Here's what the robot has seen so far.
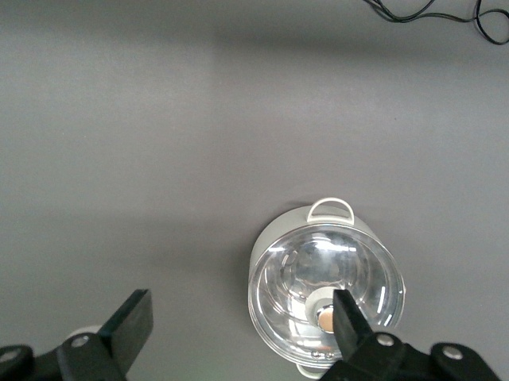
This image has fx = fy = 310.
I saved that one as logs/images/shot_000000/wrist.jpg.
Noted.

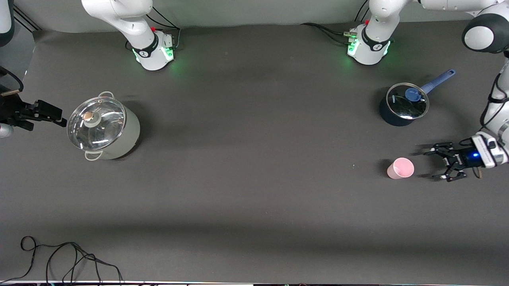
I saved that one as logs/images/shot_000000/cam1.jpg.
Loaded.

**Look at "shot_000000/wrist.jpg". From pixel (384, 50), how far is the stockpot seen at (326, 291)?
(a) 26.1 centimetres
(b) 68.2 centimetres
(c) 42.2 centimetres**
c

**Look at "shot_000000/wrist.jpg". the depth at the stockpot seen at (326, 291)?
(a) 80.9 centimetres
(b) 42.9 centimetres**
b

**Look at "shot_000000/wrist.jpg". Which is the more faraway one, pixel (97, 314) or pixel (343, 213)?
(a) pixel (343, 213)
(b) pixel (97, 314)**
b

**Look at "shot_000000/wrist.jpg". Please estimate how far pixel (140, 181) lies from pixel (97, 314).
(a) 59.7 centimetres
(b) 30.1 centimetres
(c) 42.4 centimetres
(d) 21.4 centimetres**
b

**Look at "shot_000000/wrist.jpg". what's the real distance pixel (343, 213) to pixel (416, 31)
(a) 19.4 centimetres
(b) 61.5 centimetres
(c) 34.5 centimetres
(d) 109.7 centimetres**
c

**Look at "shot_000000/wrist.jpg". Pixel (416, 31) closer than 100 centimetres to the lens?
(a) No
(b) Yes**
b

